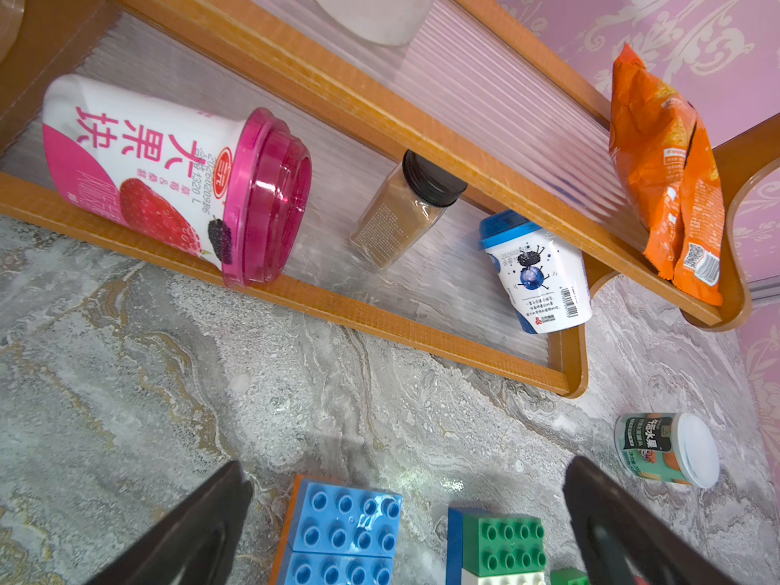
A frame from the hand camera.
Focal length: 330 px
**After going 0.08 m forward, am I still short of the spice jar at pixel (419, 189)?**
Yes

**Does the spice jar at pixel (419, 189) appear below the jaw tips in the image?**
No

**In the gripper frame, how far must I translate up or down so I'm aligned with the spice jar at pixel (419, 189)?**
Up 0.047 m

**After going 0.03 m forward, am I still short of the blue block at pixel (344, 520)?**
Yes

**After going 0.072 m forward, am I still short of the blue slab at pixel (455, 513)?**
Yes

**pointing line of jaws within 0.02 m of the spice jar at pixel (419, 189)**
No

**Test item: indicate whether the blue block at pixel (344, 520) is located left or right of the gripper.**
left

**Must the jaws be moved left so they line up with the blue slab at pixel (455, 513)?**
No

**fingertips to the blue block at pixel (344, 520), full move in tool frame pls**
Left 0.037 m, down 0.115 m, forward 0.053 m

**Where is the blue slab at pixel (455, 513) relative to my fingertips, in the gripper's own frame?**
Right 0.038 m, down 0.180 m, forward 0.095 m

